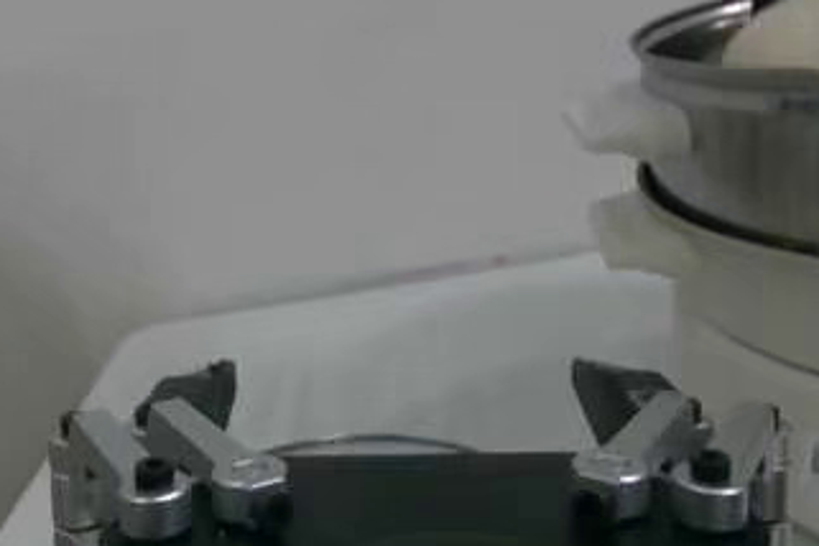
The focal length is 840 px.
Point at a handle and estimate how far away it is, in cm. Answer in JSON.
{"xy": [641, 243], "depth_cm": 39.3}
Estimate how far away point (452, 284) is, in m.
0.71
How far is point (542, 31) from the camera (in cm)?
68.2
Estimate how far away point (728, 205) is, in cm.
34.7
